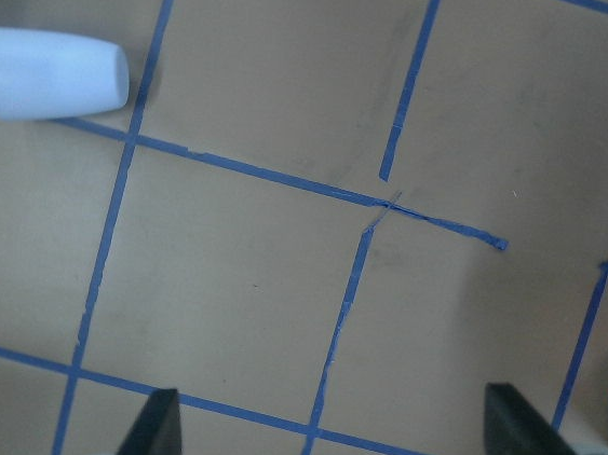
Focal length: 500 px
In camera coordinates, the spot at pixel (204, 187) has a depth of 19.2 inches.
The spot at pixel (458, 411) is at a depth of 20.4 inches.
Relative to the camera, the spot at pixel (525, 5) sits at a depth of 18.8 inches.
Seen from the camera, the spot at pixel (258, 390) lies at a depth of 20.1 inches.
